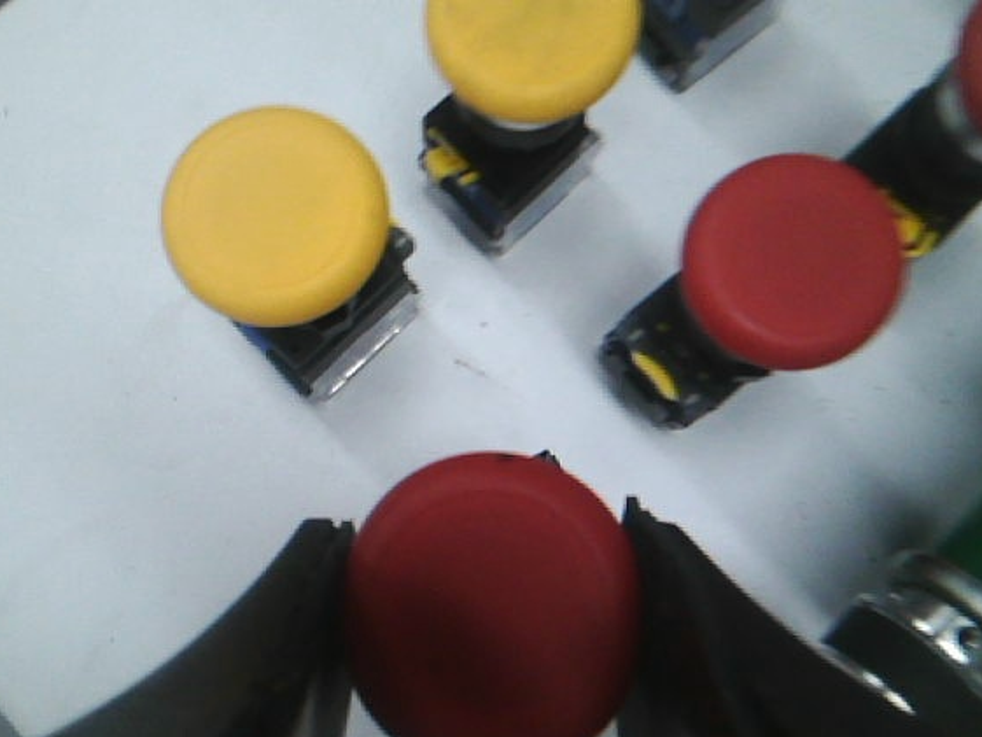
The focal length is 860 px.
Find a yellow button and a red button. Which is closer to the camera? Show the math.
Yellow button: at (277, 217), depth ≈ 14.4 cm
Red button: at (494, 599), depth ≈ 10.5 cm
Comparison: 10.5 < 14.4
Closer: red button
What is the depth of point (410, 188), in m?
0.225
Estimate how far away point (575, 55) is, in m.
0.150
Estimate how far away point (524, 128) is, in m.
0.167
